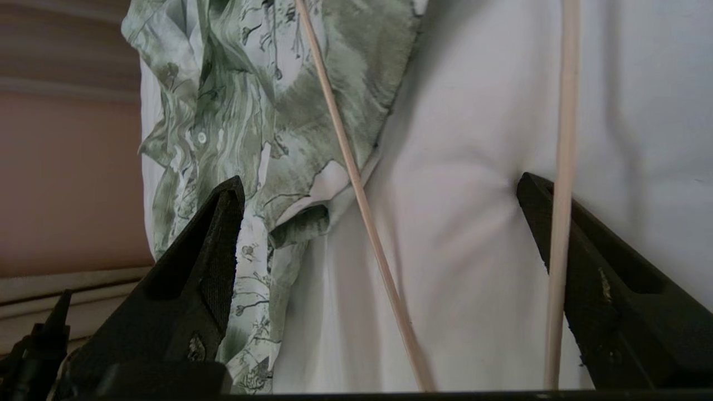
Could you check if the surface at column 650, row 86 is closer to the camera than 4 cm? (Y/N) N
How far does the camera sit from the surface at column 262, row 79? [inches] 9.3 in
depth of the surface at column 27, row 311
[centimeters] 123.5 cm
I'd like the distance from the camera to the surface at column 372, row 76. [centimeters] 14.6 cm
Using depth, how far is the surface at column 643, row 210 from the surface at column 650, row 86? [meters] 0.029 m
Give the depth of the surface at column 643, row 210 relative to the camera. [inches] 3.4 in
